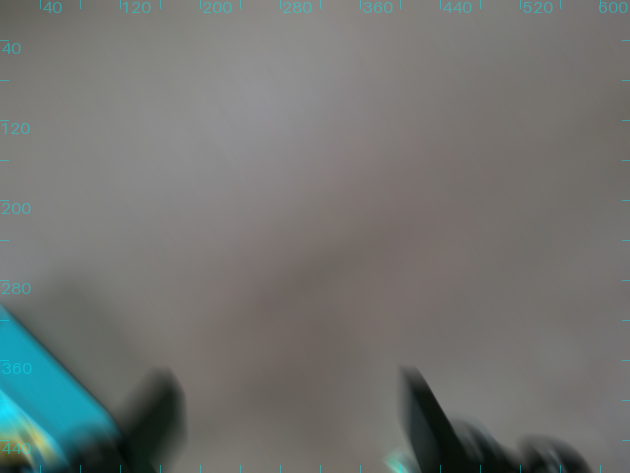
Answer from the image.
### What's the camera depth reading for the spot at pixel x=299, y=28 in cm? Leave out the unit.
47.7

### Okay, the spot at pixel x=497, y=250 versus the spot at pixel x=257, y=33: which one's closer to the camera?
spot at pixel x=257, y=33

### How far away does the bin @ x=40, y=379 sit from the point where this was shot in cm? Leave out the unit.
49.0

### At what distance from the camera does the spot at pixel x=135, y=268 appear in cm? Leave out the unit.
52.3

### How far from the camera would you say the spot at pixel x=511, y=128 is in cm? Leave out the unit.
53.3

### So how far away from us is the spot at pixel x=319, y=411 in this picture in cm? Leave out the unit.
60.4

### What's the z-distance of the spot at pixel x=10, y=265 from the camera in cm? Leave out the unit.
50.5

